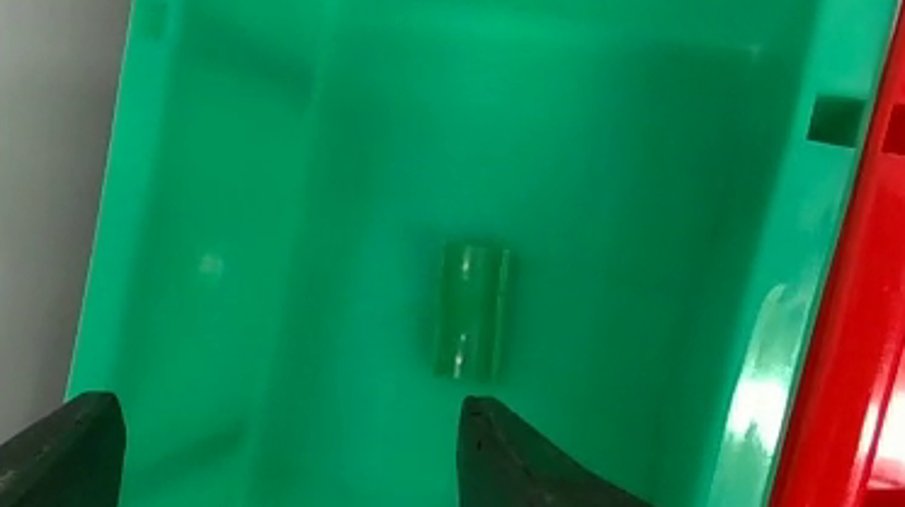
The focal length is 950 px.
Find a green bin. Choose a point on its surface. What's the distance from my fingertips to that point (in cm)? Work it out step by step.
Where the fingertips would meet: pixel (284, 413), depth ≈ 14.9 cm
Green bin: pixel (486, 120), depth ≈ 22.4 cm
Forward = object depth − fingertip depth = 22.4 − 14.9 = 7.5 cm
Right of the fingertips ≈ 4.5 cm
Down from the fingertips ≈ -6.1 cm
Distance = √(forward² + right² + down²) = √(7.5² + 4.5² + (-6.1)²) = 10.7 cm
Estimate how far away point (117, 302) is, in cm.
17.1
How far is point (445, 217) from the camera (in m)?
0.228
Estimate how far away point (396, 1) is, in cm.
22.4
